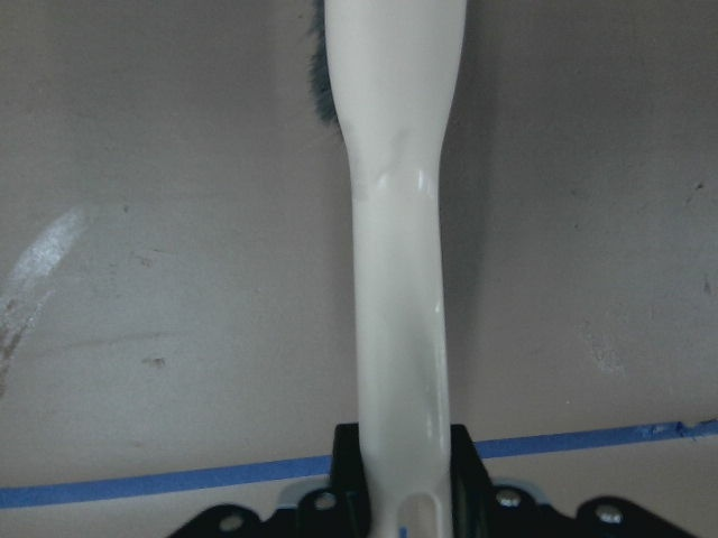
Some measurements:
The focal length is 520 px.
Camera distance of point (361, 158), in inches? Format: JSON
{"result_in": 5.5}
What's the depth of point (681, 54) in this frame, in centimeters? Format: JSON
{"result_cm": 24.1}
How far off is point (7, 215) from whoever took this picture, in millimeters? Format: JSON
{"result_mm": 212}
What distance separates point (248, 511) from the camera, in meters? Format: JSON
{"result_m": 0.110}
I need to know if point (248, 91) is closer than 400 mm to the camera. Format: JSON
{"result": true}
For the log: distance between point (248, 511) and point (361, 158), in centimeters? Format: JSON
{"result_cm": 9.0}
